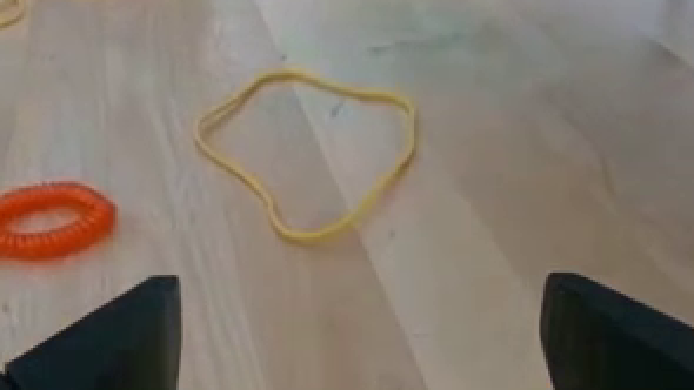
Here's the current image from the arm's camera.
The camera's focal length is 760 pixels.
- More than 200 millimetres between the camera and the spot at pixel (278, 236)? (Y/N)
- Y.
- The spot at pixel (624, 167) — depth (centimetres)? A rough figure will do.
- 32 centimetres.
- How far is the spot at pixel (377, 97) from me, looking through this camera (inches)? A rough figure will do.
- 15 inches.
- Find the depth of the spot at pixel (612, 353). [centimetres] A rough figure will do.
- 9 centimetres.
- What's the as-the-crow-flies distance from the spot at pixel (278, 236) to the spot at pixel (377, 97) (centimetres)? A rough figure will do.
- 11 centimetres.
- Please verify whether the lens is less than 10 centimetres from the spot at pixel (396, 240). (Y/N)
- N.
